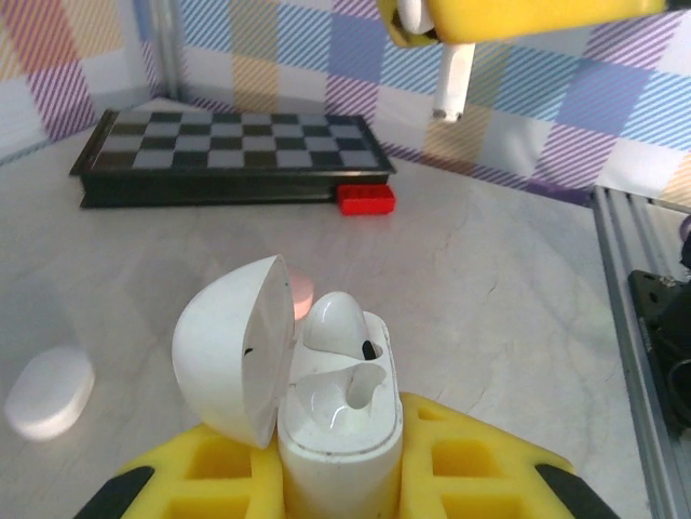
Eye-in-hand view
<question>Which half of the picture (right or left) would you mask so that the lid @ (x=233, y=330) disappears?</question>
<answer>left</answer>
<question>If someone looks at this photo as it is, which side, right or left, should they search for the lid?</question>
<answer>left</answer>
